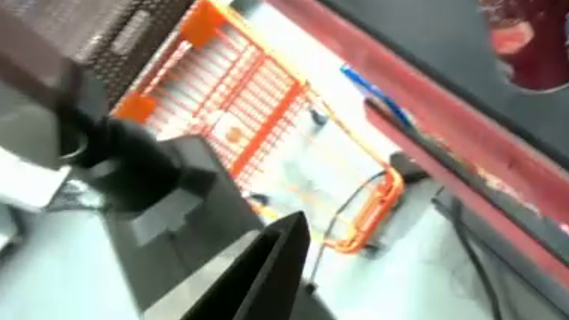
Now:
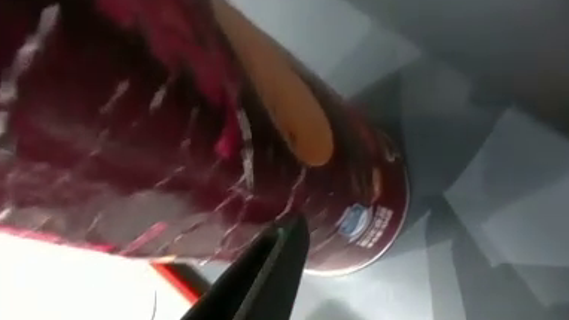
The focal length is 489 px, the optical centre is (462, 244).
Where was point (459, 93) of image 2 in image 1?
out of view
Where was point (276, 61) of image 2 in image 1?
out of view
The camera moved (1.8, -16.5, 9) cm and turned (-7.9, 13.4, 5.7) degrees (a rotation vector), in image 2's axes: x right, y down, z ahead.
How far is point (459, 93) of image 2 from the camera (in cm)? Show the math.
Match in image 1: out of view, so can't triangulate
Estimated depth ≈ 22.0 cm
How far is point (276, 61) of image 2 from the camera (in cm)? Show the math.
Match in image 1: out of view, so can't triangulate
Estimated depth ≈ 12.3 cm
